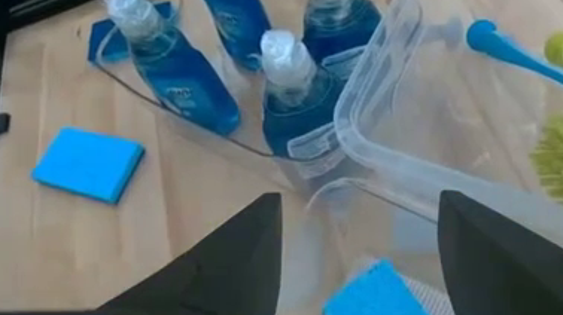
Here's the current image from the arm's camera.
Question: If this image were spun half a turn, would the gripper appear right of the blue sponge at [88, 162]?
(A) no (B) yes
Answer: A

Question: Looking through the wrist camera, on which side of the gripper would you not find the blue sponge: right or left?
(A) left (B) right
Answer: B

